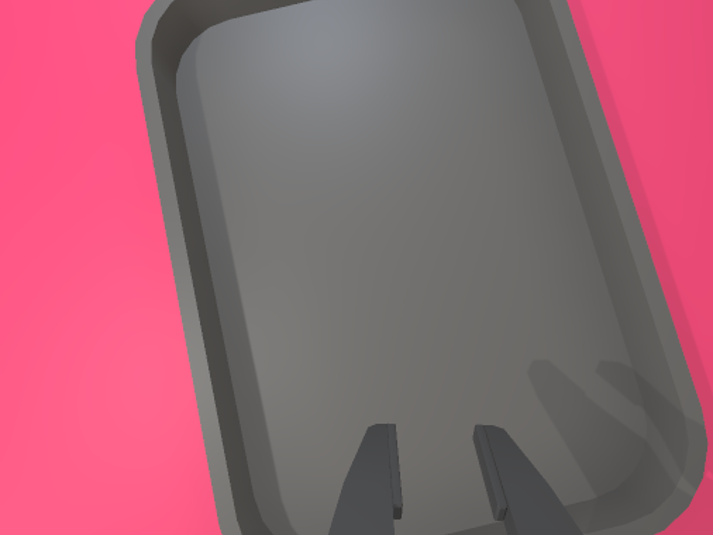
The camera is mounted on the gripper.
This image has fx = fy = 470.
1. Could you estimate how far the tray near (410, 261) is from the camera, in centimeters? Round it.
24 centimeters
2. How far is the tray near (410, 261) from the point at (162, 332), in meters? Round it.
0.13 meters
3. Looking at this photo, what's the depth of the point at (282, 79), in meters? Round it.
0.26 meters
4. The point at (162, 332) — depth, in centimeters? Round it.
25 centimeters
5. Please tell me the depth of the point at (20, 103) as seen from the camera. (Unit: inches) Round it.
10 inches
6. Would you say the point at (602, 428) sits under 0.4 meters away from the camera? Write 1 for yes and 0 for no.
1
